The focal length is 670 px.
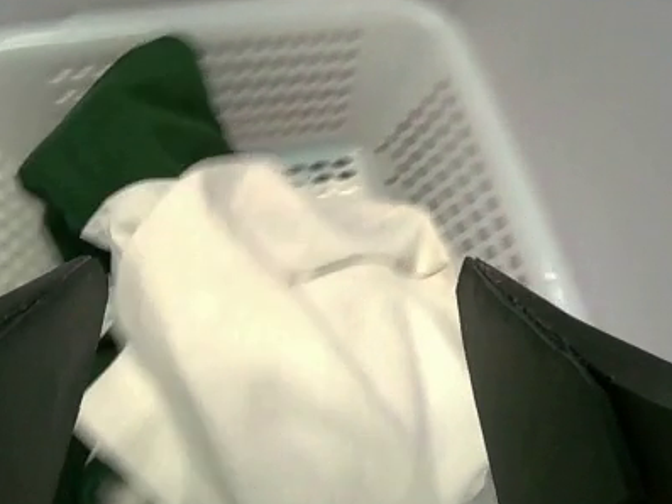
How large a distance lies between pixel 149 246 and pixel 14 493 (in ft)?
0.49

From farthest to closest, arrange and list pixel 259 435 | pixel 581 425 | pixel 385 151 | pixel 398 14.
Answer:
pixel 385 151, pixel 398 14, pixel 259 435, pixel 581 425

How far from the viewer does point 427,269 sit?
31.5 cm

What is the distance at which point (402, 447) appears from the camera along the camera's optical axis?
0.829 ft

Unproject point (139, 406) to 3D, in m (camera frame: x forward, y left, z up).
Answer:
(0.262, 0.077, -0.060)

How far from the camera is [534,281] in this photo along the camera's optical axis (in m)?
0.31

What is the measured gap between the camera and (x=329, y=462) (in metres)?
0.24

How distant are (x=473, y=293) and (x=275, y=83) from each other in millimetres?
255

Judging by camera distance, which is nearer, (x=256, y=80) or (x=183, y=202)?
(x=183, y=202)

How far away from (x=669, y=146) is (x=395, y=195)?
7.24 inches

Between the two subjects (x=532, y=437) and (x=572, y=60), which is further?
(x=572, y=60)

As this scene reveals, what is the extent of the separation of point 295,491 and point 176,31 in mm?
217

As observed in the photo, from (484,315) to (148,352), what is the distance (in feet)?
0.52

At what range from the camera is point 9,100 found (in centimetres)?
29.8

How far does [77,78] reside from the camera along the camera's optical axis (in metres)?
0.31

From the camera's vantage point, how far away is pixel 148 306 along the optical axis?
0.24 metres

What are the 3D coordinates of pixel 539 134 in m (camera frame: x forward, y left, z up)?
(0.345, -0.105, 0.062)

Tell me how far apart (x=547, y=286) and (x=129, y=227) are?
18.6 cm

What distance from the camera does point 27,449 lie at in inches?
4.32

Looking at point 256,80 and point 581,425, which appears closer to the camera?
point 581,425

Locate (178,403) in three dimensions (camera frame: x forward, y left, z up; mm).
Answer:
(249, 59, -56)

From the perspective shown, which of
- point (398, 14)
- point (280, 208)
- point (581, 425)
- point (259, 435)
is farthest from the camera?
point (398, 14)

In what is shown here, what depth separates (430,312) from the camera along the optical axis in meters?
0.29
